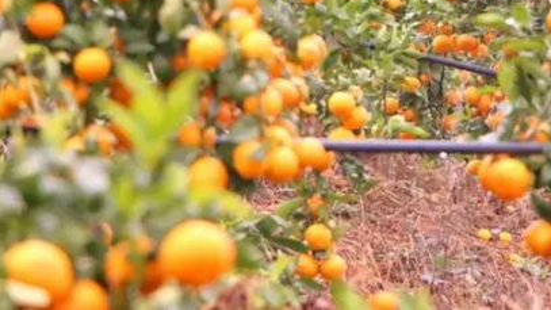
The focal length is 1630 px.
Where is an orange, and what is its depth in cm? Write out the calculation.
Location: (196, 253)
Edges: (157, 259), (234, 248)
Apparent size = sqrt((234 - 157)**2 + (259 - 248)**2) = 78 px
True size ~ 7.6 cm
Depth = focal length * true size / apparent size = 1630 * 7.6 / 78 = 158.8 cm
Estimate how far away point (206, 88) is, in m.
2.050
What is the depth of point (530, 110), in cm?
212.7
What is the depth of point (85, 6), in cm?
210.6
